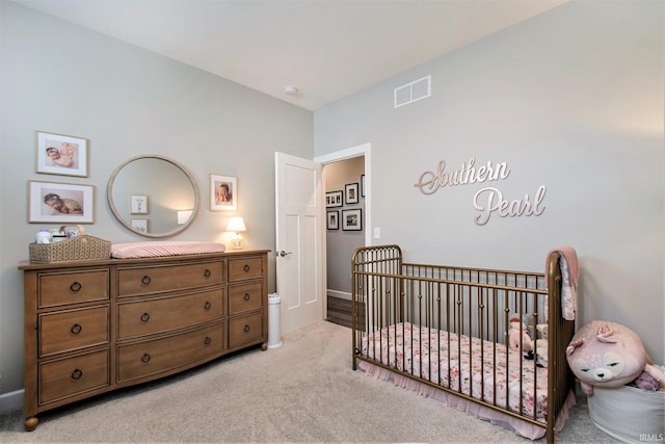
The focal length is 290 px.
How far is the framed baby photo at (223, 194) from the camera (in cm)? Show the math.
Edge pixels: (222, 175), (222, 211)
Actual span ≈ 35.7 cm
Span in the image = 211 - 175 = 36 px
Depth = focal length × actual span / span in the image = 290 × 35.7 / 36 = 287.6 cm
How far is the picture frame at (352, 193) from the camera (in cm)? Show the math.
Edge pixels: (351, 182), (351, 204)
Actual span ≈ 34.2 cm
Span in the image = 204 - 182 = 22 px
Depth = focal length × actual span / span in the image = 290 × 34.2 / 22 = 450.8 cm
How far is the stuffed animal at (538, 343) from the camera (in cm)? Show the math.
Edge pixels: (542, 323), (542, 366)
Actual span ≈ 26.4 cm
Span in the image = 366 - 323 = 43 px
Depth = focal length × actual span / span in the image = 290 × 26.4 / 43 = 178.0 cm
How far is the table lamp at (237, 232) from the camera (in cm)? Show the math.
Edge pixels: (233, 216), (241, 249)
Actual span ≈ 32.4 cm
Span in the image = √((241 - 233)² + (249 - 216)²) = 34 px
Depth = focal length × actual span / span in the image = 290 × 32.4 / 34 = 276.4 cm
